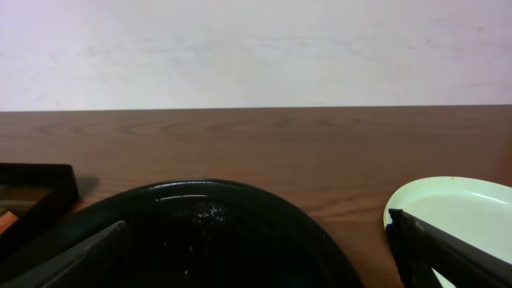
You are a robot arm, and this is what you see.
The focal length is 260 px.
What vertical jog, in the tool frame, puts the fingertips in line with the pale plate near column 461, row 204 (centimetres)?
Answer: 12.7 down
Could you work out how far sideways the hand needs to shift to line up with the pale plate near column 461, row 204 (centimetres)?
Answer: 25.2 right
